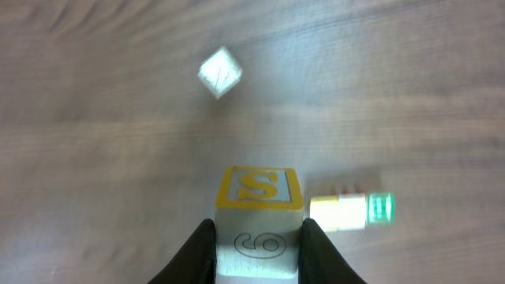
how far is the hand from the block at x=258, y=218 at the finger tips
0.015 m
